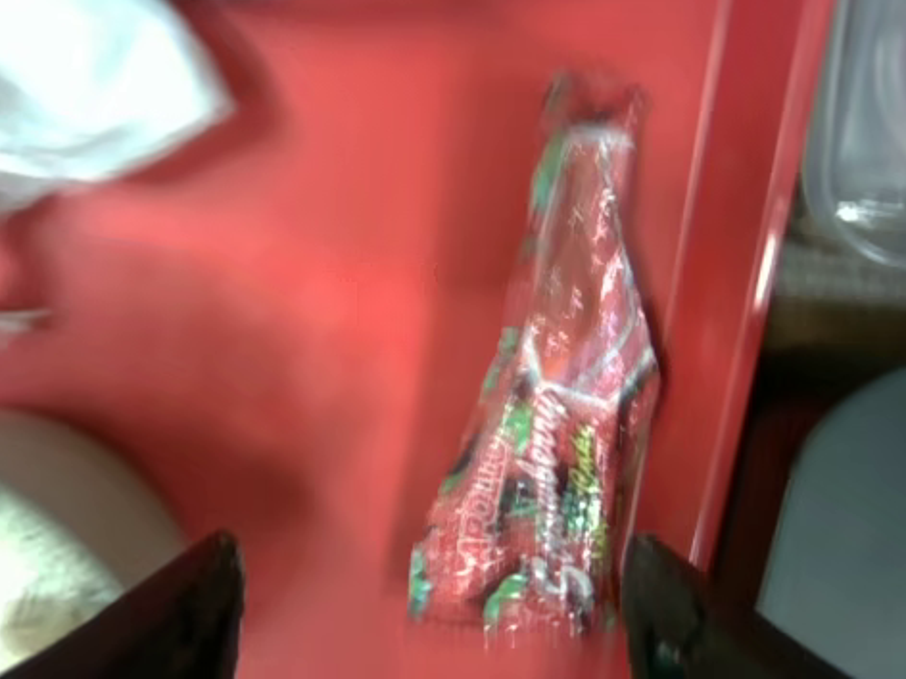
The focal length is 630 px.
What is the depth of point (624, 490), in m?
0.152
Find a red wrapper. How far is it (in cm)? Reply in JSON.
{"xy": [511, 555], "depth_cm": 15.2}
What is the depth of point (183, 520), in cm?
16.3
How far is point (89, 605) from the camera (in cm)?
15.0
